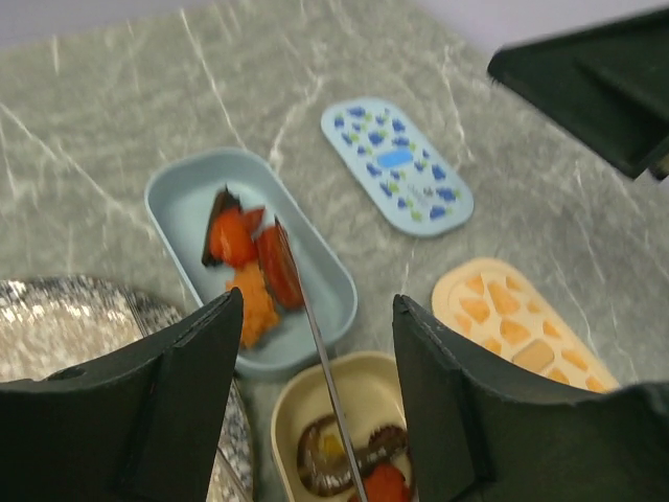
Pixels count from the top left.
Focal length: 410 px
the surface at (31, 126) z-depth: 0.376 m.
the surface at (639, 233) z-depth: 0.435 m.
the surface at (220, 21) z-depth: 0.513 m.
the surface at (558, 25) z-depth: 0.529 m.
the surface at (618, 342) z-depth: 0.356 m.
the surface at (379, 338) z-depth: 0.322 m.
